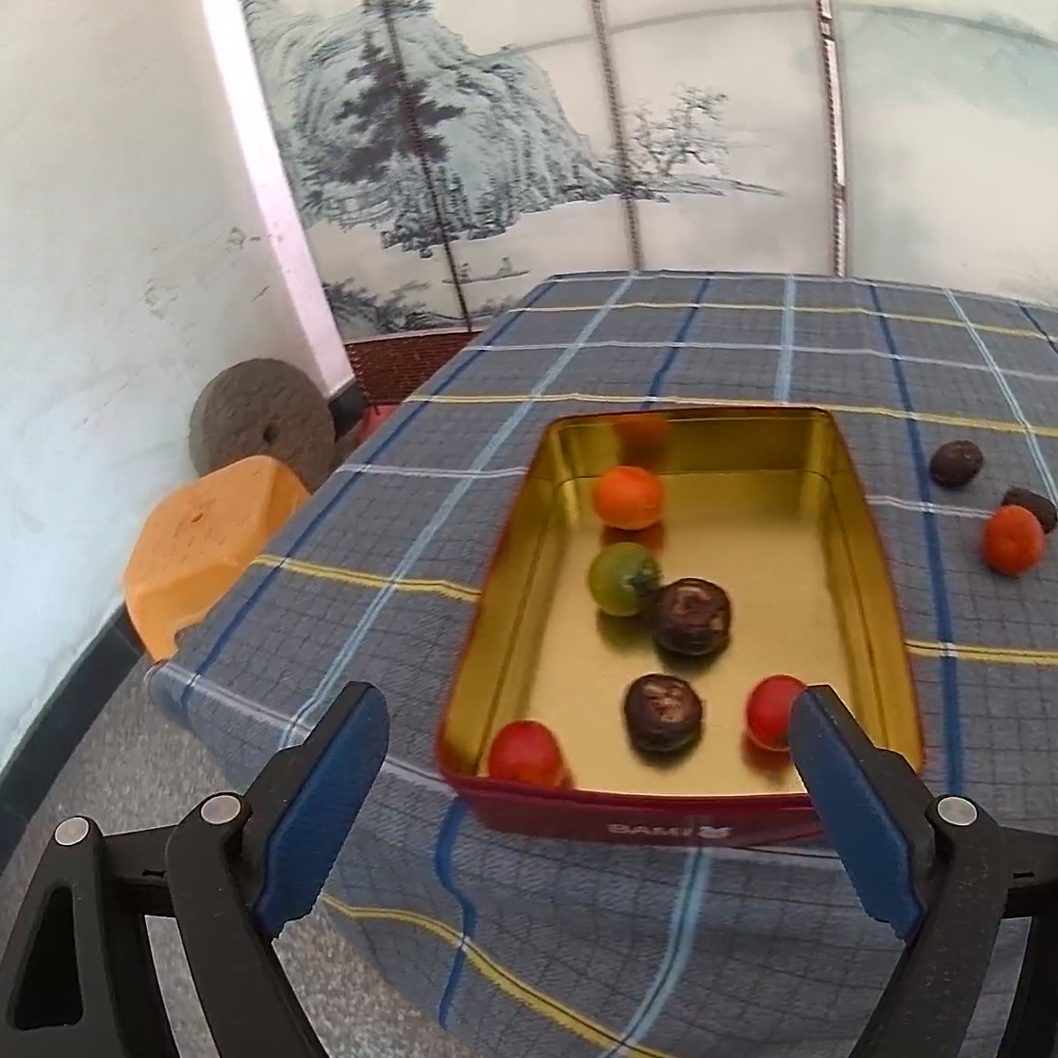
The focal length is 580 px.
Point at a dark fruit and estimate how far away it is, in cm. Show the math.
Position in the image: (665, 710)
Edge pixels: (624, 713), (702, 713)
Size in the image = 702 - 624 = 78 px
Actual size ≈ 3.2 cm
Depth = focal length × actual size / size in the image = 580 × 3.2 / 78 = 23.8 cm
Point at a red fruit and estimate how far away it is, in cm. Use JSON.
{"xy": [769, 706], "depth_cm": 21.6}
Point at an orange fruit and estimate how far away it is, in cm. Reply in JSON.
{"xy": [1010, 536], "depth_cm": 25.1}
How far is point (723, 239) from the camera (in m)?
1.039
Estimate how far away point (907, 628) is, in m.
0.254
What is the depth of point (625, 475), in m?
0.325
